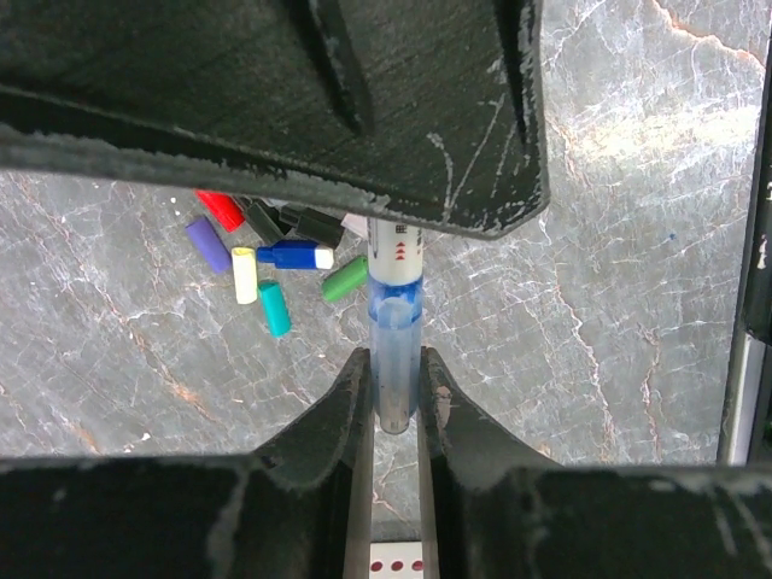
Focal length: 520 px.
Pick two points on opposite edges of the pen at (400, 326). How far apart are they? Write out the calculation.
Actual size ≈ 1.1 cm
Opposite edges: (370, 326), (421, 326)
Apparent size = 421 − 370 = 51 px
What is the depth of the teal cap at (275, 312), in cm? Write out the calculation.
Actual size ≈ 3.3 cm
Opposite edges: (266, 279), (282, 334)
Apparent size = √((282 − 266)² + (334 − 279)²) = 57 px
Distance from the camera = focal length × actual size ÷ apparent size = 520 × 3.3 ÷ 57 = 30.1 cm
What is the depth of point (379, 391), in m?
0.12
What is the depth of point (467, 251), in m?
0.27
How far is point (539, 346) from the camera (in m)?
0.29
